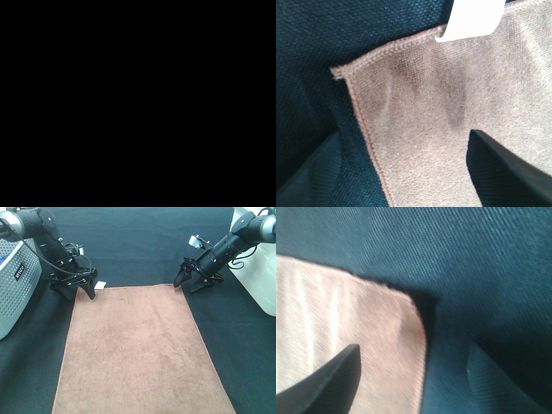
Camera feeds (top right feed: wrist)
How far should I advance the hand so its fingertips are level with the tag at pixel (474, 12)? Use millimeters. ~18 millimeters
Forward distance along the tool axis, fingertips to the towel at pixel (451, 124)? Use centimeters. ~1.7 centimeters
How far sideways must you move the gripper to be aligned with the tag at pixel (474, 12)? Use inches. 1.4 inches to the right
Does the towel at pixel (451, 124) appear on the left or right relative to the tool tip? right
